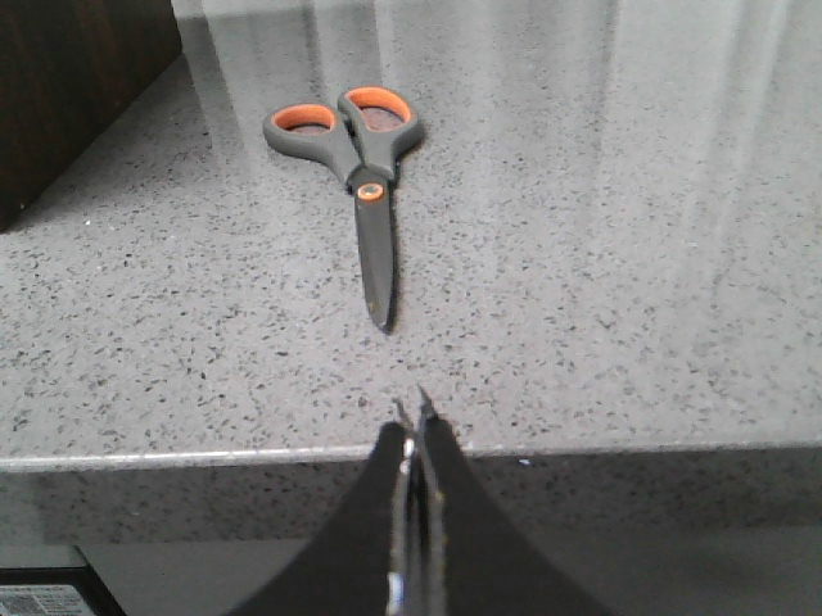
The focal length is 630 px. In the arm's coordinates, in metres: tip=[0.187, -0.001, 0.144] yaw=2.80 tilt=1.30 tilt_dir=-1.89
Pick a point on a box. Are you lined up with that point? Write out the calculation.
Box: at (64, 77)
Where the gripper would land, going straight down: (434, 574)
Gap right in the image ≈ -0.171 m
Gap up in the image ≈ 0.247 m
Image right, in the arm's axes = (cos(yaw), sin(yaw)) = (cos(2.80), sin(2.80)) = (-0.942, 0.335)
Image up, in the arm's axes = (-sin(yaw), cos(yaw)) = (-0.335, -0.942)
Move = gap right × image right + gap up × image up = -0.171 × (-0.942, 0.335) + 0.247 × (-0.335, -0.942) = (0.078, -0.290) m
New position = tip + move = (0.187, -0.001) + (0.078, -0.290) = (0.265, -0.291) m
Length of the move = √(0.078² + (-0.290)²) = 0.300 m
Lined up (within 0.02 m)? 0.300 ≥ 0.02, so no
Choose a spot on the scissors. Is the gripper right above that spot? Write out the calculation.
Scissors: at (366, 168)
Where the gripper would land, going straight down: (434, 574)
Gap right in the image ≈ -0.021 m
Gap up in the image ≈ 0.188 m
Image right, in the arm's axes = (cos(yaw), sin(yaw)) = (cos(2.80), sin(2.80)) = (-0.942, 0.335)
Image up, in the arm's axes = (-sin(yaw), cos(yaw)) = (-0.335, -0.942)
Move = gap right × image right + gap up × image up = -0.021 × (-0.942, 0.335) + 0.188 × (-0.335, -0.942) = (-0.043, -0.184) m
New position = tip + move = (0.187, -0.001) + (-0.043, -0.184) = (0.144, -0.185) m
Length of the move = √((-0.043)² + (-0.184)²) = 0.189 m
Lined up (within 0.02 m)? 0.189 ≥ 0.02, so no
